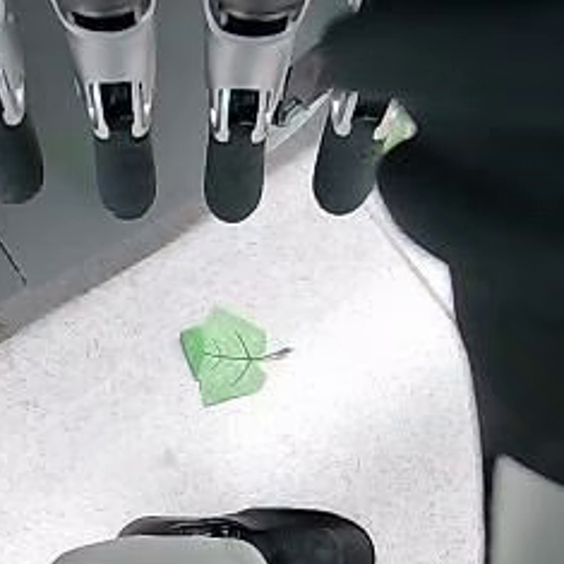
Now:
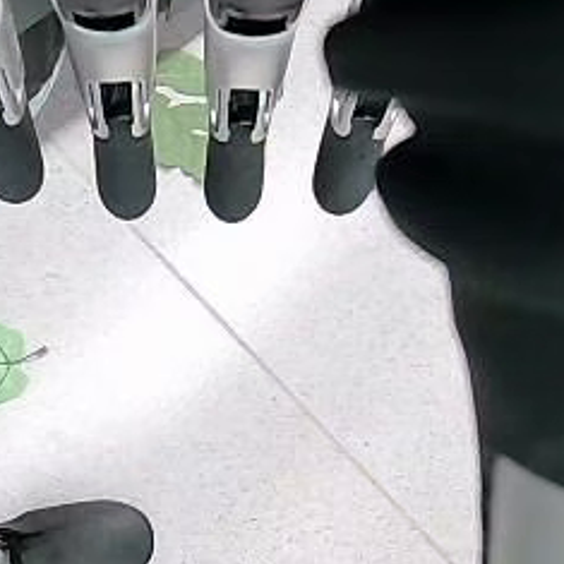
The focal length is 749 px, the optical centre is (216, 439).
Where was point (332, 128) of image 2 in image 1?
on the gripper
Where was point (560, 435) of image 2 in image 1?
on the gripper
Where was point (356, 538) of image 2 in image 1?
out of view
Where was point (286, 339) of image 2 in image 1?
hidden
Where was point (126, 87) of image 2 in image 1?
on the gripper
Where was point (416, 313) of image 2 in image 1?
out of view
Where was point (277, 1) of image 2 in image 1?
on the gripper
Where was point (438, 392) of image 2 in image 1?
out of view
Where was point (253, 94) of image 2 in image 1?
on the gripper
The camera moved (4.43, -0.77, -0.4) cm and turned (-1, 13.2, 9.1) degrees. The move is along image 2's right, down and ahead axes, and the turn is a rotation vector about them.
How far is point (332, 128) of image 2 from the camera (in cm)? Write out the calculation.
Same point in image 1: it moves with the camera, so can't triangulate
Depth by eye ≈ 15.8 cm
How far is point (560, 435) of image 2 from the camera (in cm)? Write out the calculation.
Same point in image 1: it moves with the camera, so can't triangulate
Depth by eye ≈ 6.3 cm
